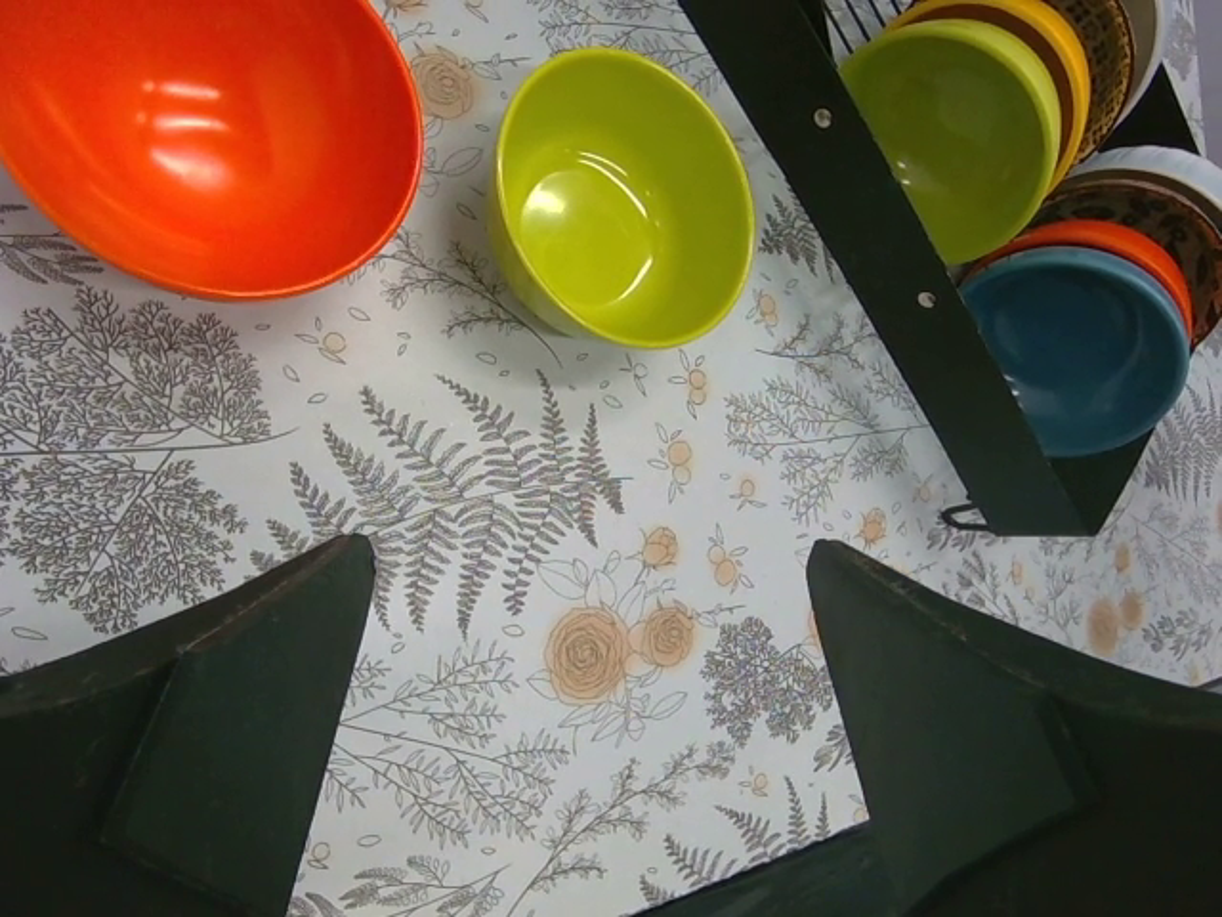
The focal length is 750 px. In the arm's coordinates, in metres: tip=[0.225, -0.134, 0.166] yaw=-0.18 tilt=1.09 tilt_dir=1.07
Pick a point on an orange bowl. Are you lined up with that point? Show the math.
Orange bowl: pixel (226, 148)
Spot straight below the gripper: (384, 555)
Offset right in the picture ≈ -0.065 m
Offset up in the picture ≈ 0.125 m
Picture right, in the arm's axes = (cos(yaw), sin(yaw)) = (cos(-0.18), sin(-0.18)) = (0.984, -0.179)
Picture up, in the arm's axes = (-sin(yaw), cos(yaw)) = (0.179, 0.984)
Move = offset right × picture right + offset up × picture up = -0.065 × (0.984, -0.179) + 0.125 × (0.179, 0.984) = (-0.042, 0.135) m
New position = tip + move = (0.225, -0.134) + (-0.042, 0.135) = (0.183, 0.001) m
Distance to move = √((-0.042)² + 0.135²) = 0.141 m
Lined up (within 0.02 m)? 0.141 ≥ 0.02, so no
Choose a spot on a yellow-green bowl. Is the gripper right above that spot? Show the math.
Yellow-green bowl: pixel (621, 220)
Spot straight below the gripper: (384, 555)
Offset right in the picture ≈ 0.090 m
Offset up in the picture ≈ 0.143 m
Picture right, in the arm's axes = (cos(yaw), sin(yaw)) = (cos(-0.18), sin(-0.18)) = (0.984, -0.179)
Picture up, in the arm's axes = (-sin(yaw), cos(yaw)) = (0.179, 0.984)
Move = offset right × picture right + offset up × picture up = 0.090 × (0.984, -0.179) + 0.143 × (0.179, 0.984) = (0.114, 0.125) m
New position = tip + move = (0.225, -0.134) + (0.114, 0.125) = (0.339, -0.009) m
Distance to move = √(0.114² + 0.125²) = 0.169 m
Lined up (within 0.02 m)? 0.169 ≥ 0.02, so no
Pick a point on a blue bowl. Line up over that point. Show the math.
Blue bowl: pixel (1083, 333)
Spot straight below the gripper: (384, 555)
Offset right in the picture ≈ 0.323 m
Offset up in the picture ≈ 0.114 m
Picture right, in the arm's axes = (cos(yaw), sin(yaw)) = (cos(-0.18), sin(-0.18)) = (0.984, -0.179)
Picture up, in the arm's axes = (-sin(yaw), cos(yaw)) = (0.179, 0.984)
Move = offset right × picture right + offset up × picture up = 0.323 × (0.984, -0.179) + 0.114 × (0.179, 0.984) = (0.338, 0.054) m
New position = tip + move = (0.225, -0.134) + (0.338, 0.054) = (0.563, -0.080) m
Distance to move = √(0.338² + 0.054²) = 0.342 m
Already lined up (within 0.02 m)? 0.342 ≥ 0.02, so no
